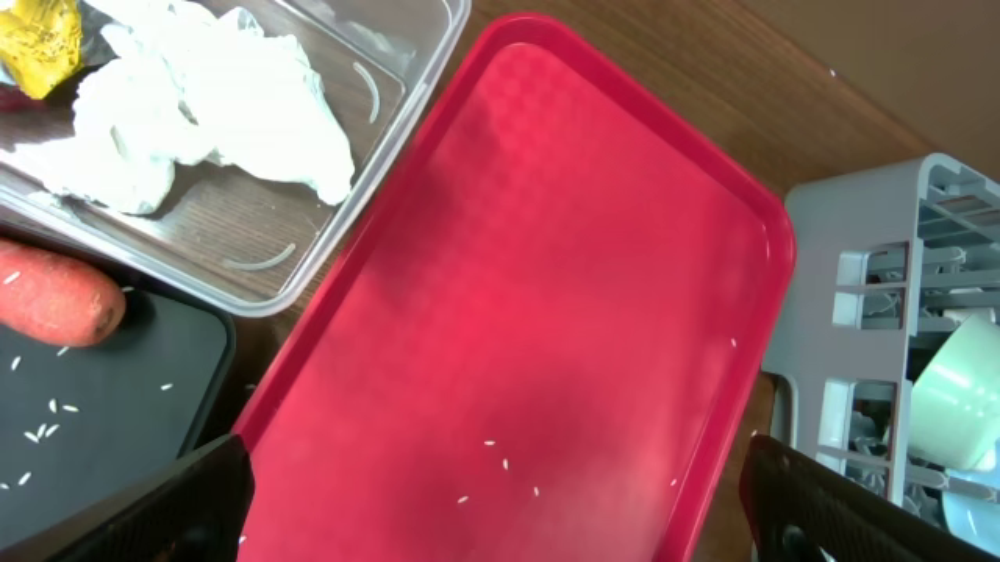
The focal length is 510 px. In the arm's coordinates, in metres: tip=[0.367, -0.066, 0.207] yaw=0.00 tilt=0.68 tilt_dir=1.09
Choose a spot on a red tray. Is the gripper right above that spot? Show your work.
Red tray: pixel (539, 319)
Where the gripper would land: (370, 384)
Offset right in the image: about 0.109 m
Offset up in the image: about 0.041 m
Image right, in the arm's axes = (cos(yaw), sin(yaw)) = (cos(0.00), sin(0.00)) = (1.000, 0.000)
Image up, in the arm's axes = (-sin(yaw), cos(yaw)) = (0.000, 1.000)
Move = offset right * image right + offset up * image up = 0.109 * (1.000, 0.000) + 0.041 * (0.000, 1.000) = (0.109, 0.041) m
Target = tip + move = (0.367, -0.066) + (0.109, 0.041) = (0.476, -0.025) m
Distance to move = sqrt(0.109^2 + 0.041^2) = 0.116 m
Lined up (within 0.02 m)? 0.116 >= 0.02, so no
